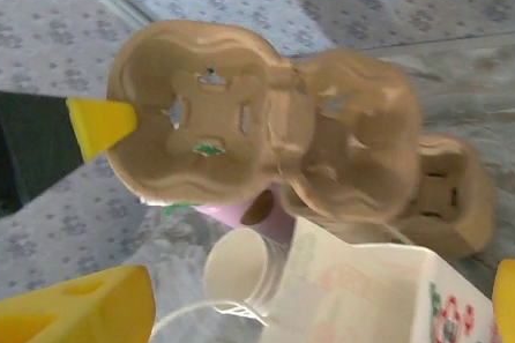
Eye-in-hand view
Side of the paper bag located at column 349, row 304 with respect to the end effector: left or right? Right
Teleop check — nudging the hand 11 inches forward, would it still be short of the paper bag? No
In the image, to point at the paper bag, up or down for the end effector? Down
